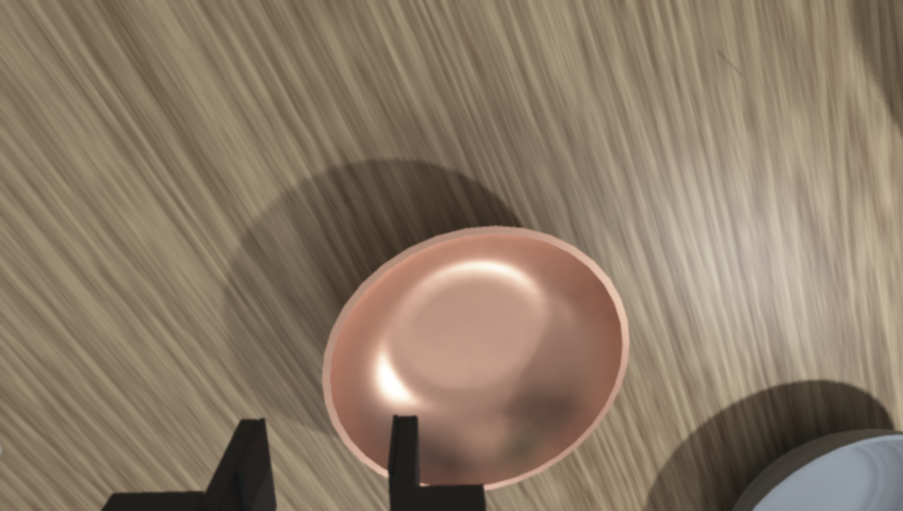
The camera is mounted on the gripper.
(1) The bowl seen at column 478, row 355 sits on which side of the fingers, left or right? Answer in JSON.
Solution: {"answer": "right"}
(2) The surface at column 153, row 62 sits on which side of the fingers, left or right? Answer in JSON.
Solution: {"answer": "left"}
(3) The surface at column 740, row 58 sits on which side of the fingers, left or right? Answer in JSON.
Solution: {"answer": "right"}
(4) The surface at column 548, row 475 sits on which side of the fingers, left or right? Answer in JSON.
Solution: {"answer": "right"}
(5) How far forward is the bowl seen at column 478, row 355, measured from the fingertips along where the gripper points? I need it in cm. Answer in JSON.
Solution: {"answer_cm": 14.3}
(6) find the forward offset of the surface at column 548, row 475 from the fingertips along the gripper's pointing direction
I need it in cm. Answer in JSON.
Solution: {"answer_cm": 15.7}
